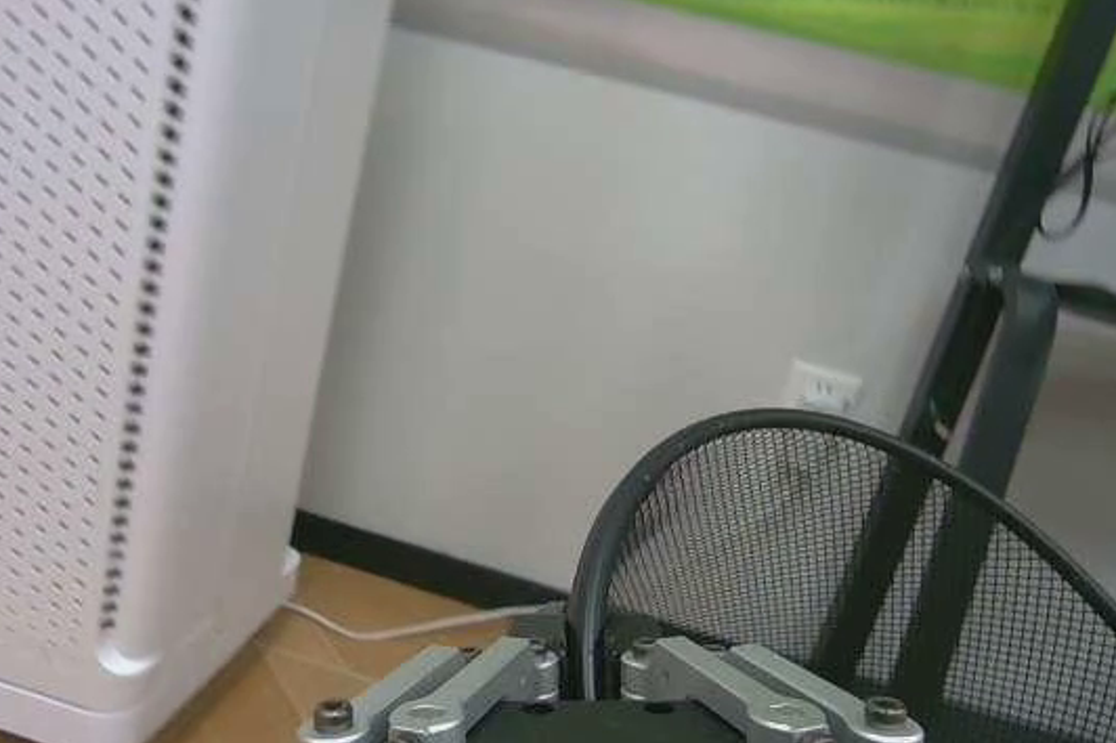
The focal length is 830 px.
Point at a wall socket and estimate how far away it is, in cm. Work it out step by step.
Pixel: (831, 391)
Endpoints: (787, 381), (858, 399)
Apparent span = sqrt((858 - 787)^2 + (399 - 381)^2) = 73 px
Physical span: about 8.6 cm
Depth = focal length * physical span / apparent span = 830 * 8.6 / 73 = 97.8 cm
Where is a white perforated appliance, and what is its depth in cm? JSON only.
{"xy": [118, 112], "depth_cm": 50.8}
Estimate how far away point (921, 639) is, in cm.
72.9
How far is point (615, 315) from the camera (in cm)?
101.6
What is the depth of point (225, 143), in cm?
53.1
